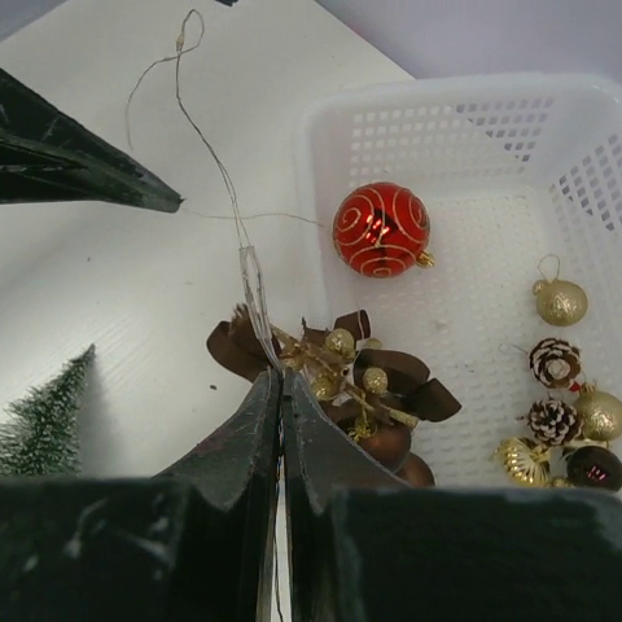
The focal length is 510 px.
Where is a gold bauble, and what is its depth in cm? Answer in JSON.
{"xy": [561, 301], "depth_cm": 40.7}
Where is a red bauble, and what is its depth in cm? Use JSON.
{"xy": [380, 226], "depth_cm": 38.7}
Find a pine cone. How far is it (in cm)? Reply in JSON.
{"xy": [552, 359], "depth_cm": 39.0}
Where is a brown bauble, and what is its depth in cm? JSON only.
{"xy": [415, 472], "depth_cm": 35.6}
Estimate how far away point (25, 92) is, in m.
0.123
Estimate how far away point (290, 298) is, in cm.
44.9
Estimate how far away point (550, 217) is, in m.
0.461
